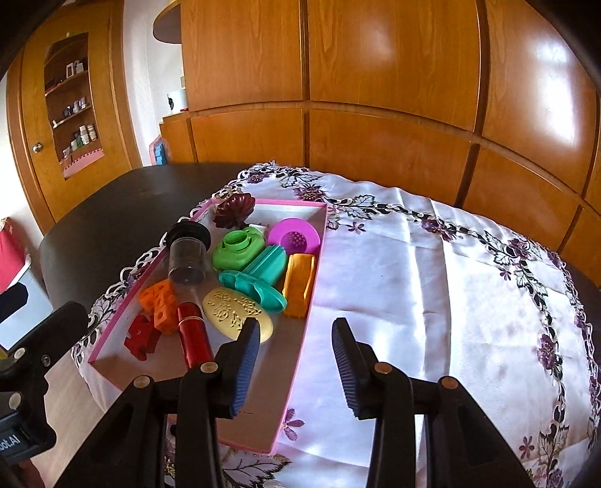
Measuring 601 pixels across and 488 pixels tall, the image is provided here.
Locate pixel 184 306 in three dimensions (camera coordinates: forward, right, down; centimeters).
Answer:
(19.8, -10.4, 4.1)

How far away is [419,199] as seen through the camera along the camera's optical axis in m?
0.402

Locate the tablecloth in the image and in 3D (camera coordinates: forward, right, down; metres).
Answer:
(432, 300), at (0.226, 0.155, 0.044)

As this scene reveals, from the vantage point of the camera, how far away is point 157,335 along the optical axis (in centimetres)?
19.4

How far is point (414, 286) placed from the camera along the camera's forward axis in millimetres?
243

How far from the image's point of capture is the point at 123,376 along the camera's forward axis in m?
0.160

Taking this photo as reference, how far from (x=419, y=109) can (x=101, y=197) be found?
938 millimetres

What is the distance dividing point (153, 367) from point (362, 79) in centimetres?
57.5

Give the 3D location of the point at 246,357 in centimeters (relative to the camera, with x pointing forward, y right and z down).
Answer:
(8.8, -2.0, 3.9)

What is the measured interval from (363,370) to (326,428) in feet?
0.351

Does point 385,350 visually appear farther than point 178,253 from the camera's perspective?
No

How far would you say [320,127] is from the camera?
0.461 m

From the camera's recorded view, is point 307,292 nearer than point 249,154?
Yes

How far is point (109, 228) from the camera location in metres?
0.386

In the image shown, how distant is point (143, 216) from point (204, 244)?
0.267 m

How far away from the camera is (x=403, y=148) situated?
1.362 ft

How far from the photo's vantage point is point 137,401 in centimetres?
5.2
